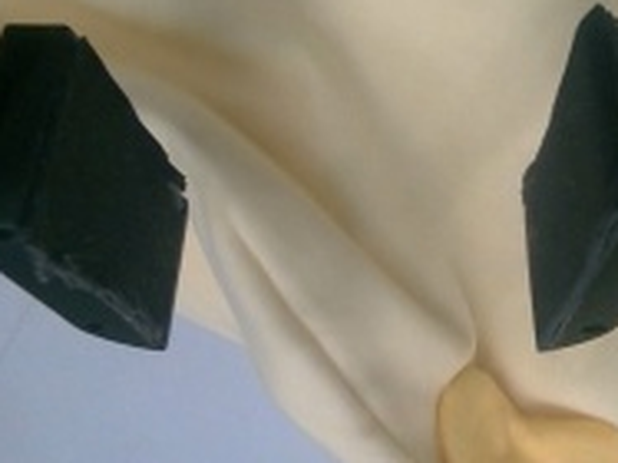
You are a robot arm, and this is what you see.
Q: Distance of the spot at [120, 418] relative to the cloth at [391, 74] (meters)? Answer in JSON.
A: {"value_m": 0.170}
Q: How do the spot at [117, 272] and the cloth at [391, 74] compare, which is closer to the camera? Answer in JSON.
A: {"value": "spot at [117, 272]"}
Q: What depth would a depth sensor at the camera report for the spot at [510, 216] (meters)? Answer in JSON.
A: {"value_m": 0.171}
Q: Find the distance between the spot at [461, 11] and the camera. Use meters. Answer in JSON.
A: {"value_m": 0.152}
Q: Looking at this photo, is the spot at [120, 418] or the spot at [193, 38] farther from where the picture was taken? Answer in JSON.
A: {"value": "spot at [120, 418]"}
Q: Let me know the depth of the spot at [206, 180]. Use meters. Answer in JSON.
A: {"value_m": 0.173}
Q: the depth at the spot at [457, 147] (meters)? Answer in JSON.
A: {"value_m": 0.168}
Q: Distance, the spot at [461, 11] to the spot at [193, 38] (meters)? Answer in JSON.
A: {"value_m": 0.062}
